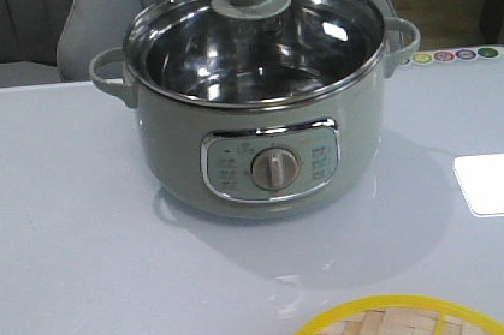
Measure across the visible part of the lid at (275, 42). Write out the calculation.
Actual size ≈ 23.2 cm
Edges: (124, 42), (383, 42)
Size in the image = 383 − 124 = 259 px
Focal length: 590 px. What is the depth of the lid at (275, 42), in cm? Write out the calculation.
Depth = focal length × actual size ÷ size in the image = 590 × 23.2 ÷ 259 = 52.8 cm
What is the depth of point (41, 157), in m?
0.670
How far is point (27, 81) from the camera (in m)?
1.362
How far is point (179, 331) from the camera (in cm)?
49.8
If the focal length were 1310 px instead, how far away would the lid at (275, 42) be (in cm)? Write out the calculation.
Depth = focal length × actual size ÷ size in the image = 1310 × 23.2 ÷ 259 = 117.3 cm
